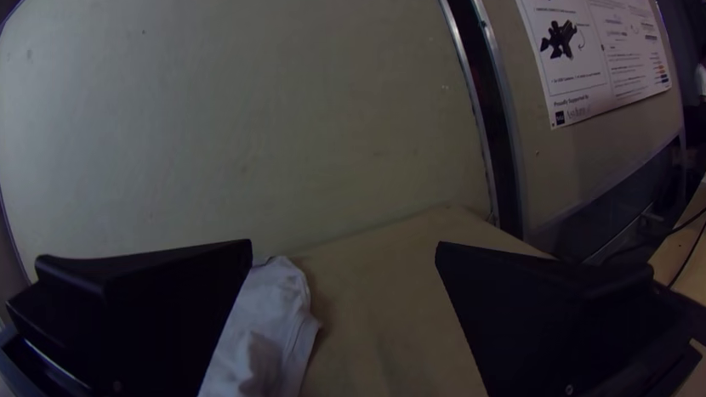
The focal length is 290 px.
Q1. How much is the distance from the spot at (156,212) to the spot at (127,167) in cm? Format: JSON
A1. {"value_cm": 12.4}

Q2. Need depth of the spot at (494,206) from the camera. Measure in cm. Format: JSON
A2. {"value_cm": 60.9}

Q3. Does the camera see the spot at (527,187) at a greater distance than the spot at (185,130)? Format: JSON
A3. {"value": true}

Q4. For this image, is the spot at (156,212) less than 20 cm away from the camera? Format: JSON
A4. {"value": false}

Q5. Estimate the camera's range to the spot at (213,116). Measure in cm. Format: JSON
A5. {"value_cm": 50.8}

